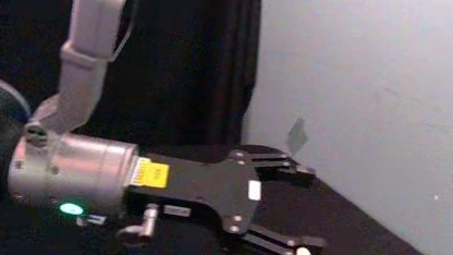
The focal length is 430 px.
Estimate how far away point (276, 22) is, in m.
0.878
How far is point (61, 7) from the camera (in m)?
0.786
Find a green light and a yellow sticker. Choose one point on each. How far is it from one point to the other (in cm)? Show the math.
Green light: at (71, 208), depth ≈ 30.3 cm
Yellow sticker: at (151, 173), depth ≈ 31.9 cm
Gap in the image plane ≈ 5.8 cm
Depth gap = 31.9 − 30.3 = 1.6 cm
Distance = √(gap in the image plane² + depth gap²) = √(5.8² + 1.6²) = 6.0 cm
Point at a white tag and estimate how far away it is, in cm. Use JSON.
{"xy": [253, 190], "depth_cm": 33.1}
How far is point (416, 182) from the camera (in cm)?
56.1
